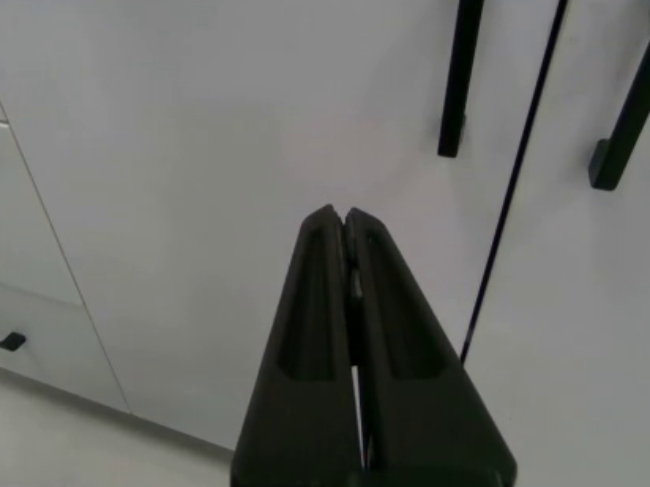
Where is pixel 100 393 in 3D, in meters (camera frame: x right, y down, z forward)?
(-0.292, 0.197, 0.667)

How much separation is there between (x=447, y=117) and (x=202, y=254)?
24.5 cm

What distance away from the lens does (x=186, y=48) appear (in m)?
0.303

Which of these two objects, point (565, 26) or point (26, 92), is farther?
point (26, 92)

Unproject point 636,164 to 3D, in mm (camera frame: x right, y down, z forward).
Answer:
(142, -36, 237)

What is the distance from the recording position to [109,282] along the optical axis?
1.617 ft

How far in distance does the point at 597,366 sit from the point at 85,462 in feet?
2.278

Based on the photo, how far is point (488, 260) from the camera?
30.3 cm

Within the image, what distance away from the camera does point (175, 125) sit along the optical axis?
34.1cm

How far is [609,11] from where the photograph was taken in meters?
0.205

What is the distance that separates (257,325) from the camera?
44.8 cm

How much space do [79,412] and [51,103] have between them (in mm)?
576

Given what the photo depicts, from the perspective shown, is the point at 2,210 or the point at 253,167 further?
the point at 2,210

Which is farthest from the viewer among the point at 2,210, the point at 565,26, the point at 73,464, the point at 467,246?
the point at 73,464

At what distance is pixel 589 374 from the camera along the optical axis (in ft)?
1.066

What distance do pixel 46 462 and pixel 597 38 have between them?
0.830 metres

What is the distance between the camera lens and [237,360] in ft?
1.618

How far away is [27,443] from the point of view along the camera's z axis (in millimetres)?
752

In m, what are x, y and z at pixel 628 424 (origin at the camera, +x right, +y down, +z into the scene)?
(0.197, 0.118, 0.339)

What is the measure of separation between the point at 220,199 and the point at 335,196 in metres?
0.095

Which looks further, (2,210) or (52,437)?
(52,437)

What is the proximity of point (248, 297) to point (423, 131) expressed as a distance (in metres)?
0.220

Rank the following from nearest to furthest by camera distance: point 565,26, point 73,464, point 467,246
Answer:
point 565,26
point 467,246
point 73,464
